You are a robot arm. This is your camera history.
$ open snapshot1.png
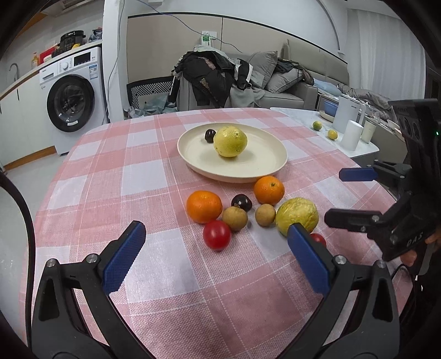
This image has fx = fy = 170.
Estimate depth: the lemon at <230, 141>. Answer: 273 mm
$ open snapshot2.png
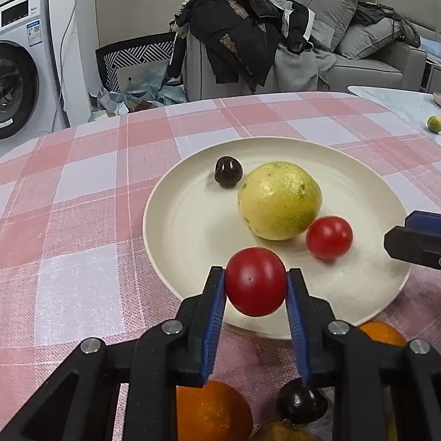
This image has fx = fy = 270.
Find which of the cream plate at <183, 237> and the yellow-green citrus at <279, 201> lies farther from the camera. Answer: The cream plate
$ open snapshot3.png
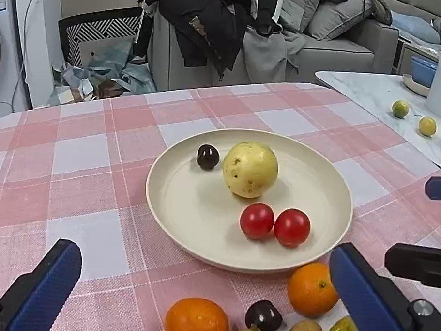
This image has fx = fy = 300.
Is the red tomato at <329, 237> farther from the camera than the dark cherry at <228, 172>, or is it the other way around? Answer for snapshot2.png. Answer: The dark cherry
